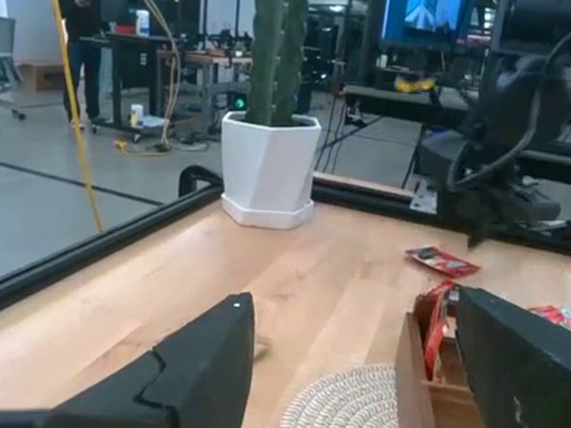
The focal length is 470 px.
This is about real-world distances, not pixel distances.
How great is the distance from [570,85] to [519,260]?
0.963 ft

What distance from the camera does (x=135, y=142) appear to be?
4417 millimetres

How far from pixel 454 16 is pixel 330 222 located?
1.106 m

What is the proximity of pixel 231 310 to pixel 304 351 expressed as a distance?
0.314m

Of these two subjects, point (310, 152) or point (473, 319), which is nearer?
point (473, 319)

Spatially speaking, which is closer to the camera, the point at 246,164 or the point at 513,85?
the point at 513,85

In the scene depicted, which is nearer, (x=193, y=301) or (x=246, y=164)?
(x=193, y=301)

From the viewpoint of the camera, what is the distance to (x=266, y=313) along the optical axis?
1.450 feet

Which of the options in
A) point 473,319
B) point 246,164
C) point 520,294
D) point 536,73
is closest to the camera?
point 473,319

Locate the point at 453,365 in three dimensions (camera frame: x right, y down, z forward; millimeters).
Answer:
(118, 106, 323)

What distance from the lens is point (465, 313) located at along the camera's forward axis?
9.7 cm

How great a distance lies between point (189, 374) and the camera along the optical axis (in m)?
0.068

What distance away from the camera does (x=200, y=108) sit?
15.643ft

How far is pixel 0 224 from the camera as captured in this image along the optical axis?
2.533 metres

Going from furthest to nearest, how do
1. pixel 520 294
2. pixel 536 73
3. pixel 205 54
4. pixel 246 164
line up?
pixel 205 54, pixel 246 164, pixel 520 294, pixel 536 73

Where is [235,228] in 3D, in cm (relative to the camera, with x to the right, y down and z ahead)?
(-6.4, 1.9, 62.7)

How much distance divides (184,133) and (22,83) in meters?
2.089

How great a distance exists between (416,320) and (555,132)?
0.206 meters

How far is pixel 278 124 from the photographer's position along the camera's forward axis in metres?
0.618

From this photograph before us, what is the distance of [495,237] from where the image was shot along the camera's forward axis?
680mm

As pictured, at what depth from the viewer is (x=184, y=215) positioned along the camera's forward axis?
2.138ft

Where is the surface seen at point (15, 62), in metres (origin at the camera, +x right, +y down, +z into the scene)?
(-2.723, -1.534, 4.894)

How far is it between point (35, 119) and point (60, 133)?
0.716 metres
